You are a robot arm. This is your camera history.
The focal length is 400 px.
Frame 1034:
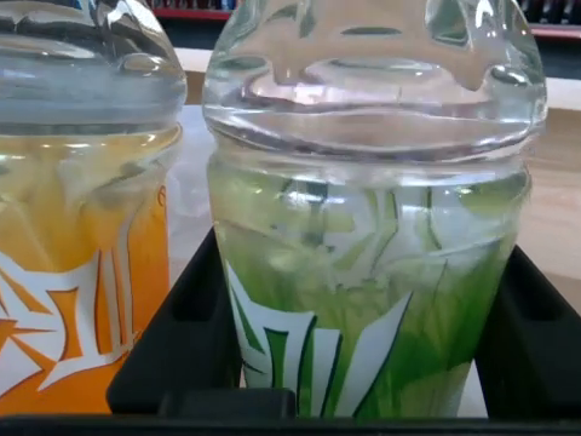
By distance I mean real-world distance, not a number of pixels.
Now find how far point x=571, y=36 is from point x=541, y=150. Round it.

167 centimeters.

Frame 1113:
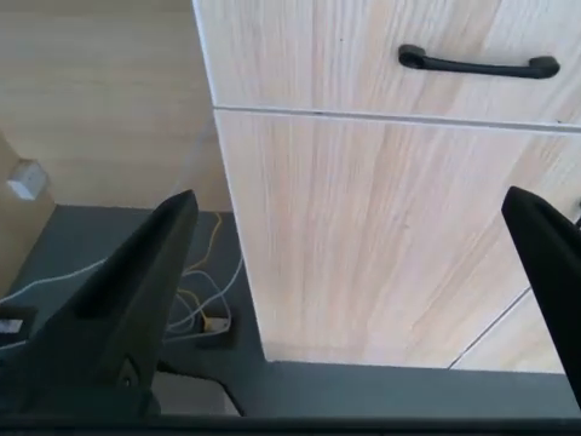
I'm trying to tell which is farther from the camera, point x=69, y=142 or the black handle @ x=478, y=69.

Point x=69, y=142.

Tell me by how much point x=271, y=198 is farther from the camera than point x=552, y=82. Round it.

15 centimeters.

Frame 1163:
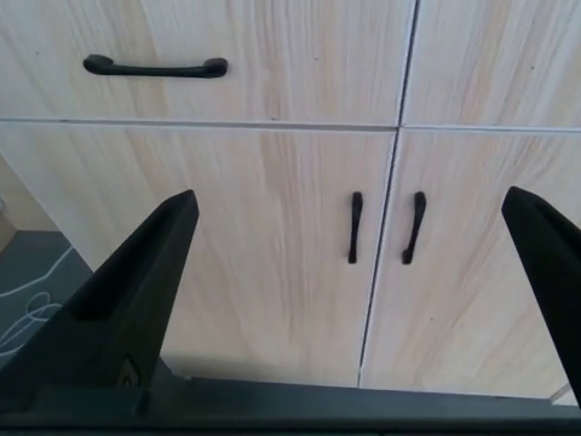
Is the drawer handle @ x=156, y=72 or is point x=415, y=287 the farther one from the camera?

Point x=415, y=287.

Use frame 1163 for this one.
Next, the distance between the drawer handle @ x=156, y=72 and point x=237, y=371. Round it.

76 centimeters.

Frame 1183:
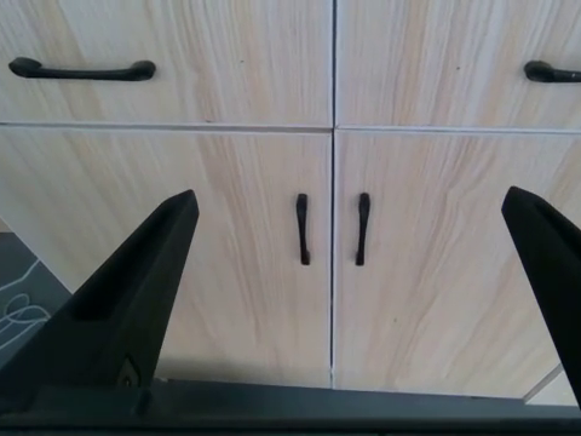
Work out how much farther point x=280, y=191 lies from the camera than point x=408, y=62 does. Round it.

12 centimeters.

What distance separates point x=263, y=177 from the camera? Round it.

45 centimeters.

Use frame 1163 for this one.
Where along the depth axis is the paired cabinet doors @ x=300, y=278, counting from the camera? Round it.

61 centimeters.

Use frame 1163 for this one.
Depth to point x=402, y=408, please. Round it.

96 centimeters.

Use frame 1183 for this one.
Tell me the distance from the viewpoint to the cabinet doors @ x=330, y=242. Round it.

53 centimeters.

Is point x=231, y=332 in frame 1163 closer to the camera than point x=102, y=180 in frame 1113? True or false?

True.

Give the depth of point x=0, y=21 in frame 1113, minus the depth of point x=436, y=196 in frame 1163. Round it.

42 centimeters.

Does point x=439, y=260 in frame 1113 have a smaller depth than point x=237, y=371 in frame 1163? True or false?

True.

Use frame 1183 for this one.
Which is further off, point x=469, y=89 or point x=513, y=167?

Point x=513, y=167.

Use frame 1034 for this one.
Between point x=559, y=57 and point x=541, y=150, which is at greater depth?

Point x=559, y=57.

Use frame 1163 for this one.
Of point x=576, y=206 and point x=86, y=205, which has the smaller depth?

Point x=576, y=206.

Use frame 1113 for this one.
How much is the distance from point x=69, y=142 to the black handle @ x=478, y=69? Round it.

111 centimeters.

